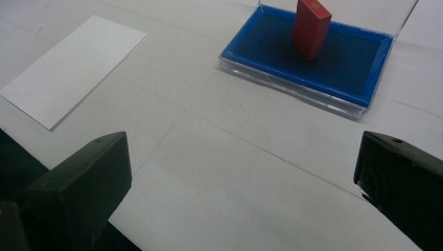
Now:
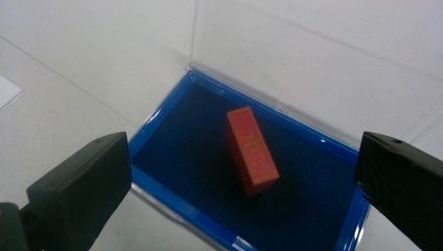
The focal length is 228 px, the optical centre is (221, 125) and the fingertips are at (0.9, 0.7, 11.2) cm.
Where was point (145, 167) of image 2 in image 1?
[242, 54]
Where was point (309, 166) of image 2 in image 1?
[344, 43]
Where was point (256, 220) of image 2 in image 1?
[315, 69]
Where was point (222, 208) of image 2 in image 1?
[292, 66]
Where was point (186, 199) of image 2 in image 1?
[270, 65]
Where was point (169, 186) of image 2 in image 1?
[259, 61]
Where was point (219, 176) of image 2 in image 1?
[288, 53]
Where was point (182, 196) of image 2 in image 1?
[268, 64]
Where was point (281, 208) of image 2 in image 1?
[330, 63]
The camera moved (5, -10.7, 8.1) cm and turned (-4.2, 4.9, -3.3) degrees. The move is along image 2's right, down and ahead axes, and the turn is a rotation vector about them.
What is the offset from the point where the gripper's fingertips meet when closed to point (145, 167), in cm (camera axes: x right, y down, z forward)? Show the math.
Same point in image 1: (242, 54)
Lens distortion: small
With the camera's turn undone = (242, 54) rotated by (4.2, -4.9, 3.3) degrees = (227, 36)
Parallax in y = 36 − 167 = -131 px
Pixels from centre = 36 − 125 = -89 px
Depth = (focal length × move down − pixels from centre × move ahead) / parallax = (228 × (-10.7) − (-89) × 8.1) / (-131) = (-2439.6 − (-720.9)) / (-131) = -1718.7 / (-131) = 13.1 cm
Right of the camera = (x − centre x) × depth / focal length = (145 − 221) × 13.1 / 228 = -4.4 cm
Down from the camera = (y − centre y) × depth / focal length = (167 − 125) × 13.1 / 228 = 2.4 cm
Offset = (right, down, depth) − fingertips = (-4.4, 2.4, 13.1) − (0.9, 0.7, 11.2) = (-5.3, 1.7, 1.9) cm
Would closing now pinch that exact spot? no
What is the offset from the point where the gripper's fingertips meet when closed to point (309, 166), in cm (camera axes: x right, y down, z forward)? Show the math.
Same point in image 1: (344, 43)
Lens distortion: small
With the camera's turn undone = (344, 43) rotated by (4.2, -4.9, 3.3) degrees = (328, 34)
Parallax in y = 34 − 166 = -132 px
Pixels from centre = 34 − 125 = -91 px
Depth = (focal length × move down − pixels from centre × move ahead) / parallax = (228 × (-10.7) − (-91) × 8.1) / (-132) = (-2439.6 − (-737.1)) / (-132) = -1702.5 / (-132) = 12.9 cm
Right of the camera = (x − centre x) × depth / focal length = (309 − 221) × 12.9 / 228 = 5.0 cm
Down from the camera = (y − centre y) × depth / focal length = (166 − 125) × 12.9 / 228 = 2.3 cm
Offset = (right, down, depth) − fingertips = (5.0, 2.3, 12.9) − (0.9, 0.7, 11.2) = (4.1, 1.6, 1.7) cm
Would closing now pinch that exact spot? no
